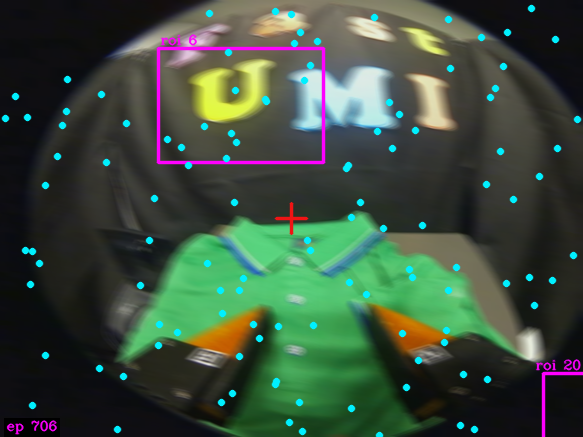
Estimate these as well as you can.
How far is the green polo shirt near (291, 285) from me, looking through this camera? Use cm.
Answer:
17.4
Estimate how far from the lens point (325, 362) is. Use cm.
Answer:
10.2
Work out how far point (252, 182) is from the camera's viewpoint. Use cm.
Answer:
75.7
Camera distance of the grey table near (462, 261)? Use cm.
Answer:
16.8
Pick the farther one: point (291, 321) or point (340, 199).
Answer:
point (340, 199)
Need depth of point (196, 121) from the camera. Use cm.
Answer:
64.9
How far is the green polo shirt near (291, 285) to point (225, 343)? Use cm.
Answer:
9.6
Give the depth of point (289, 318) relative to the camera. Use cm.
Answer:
14.3
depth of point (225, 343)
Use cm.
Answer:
8.7
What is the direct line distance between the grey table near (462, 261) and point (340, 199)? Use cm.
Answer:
59.3
